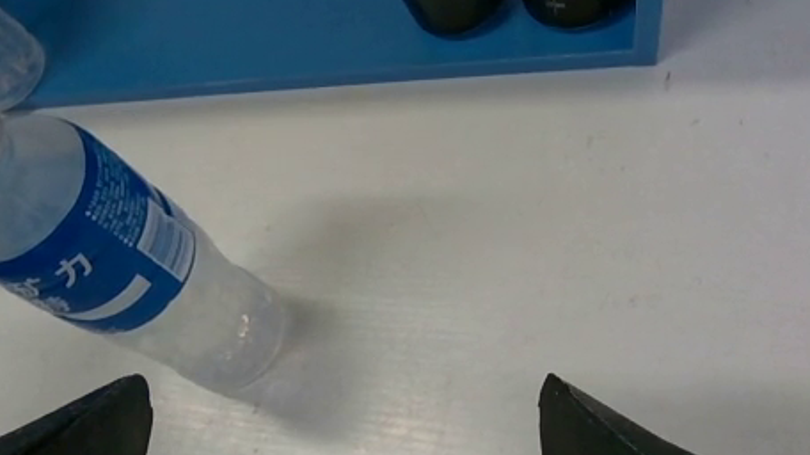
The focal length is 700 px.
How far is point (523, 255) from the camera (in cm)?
34.8
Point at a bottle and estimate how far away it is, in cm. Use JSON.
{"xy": [45, 212], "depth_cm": 22.4}
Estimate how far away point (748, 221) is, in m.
0.321
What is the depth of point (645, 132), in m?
0.351
